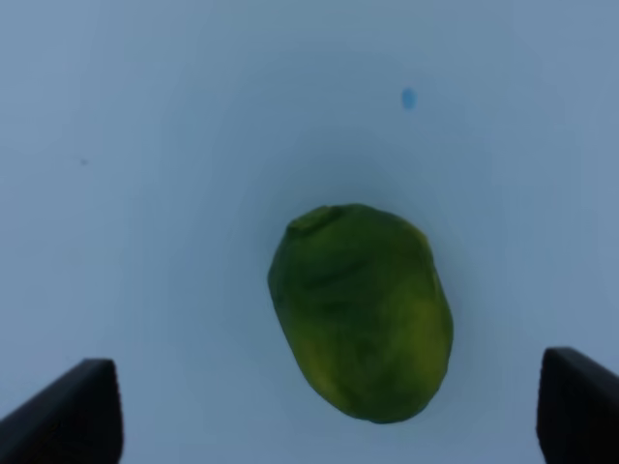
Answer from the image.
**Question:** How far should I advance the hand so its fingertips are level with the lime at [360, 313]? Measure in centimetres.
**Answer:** Estimated 8 cm.

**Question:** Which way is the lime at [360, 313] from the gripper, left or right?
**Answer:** It's right for the lime at [360, 313].

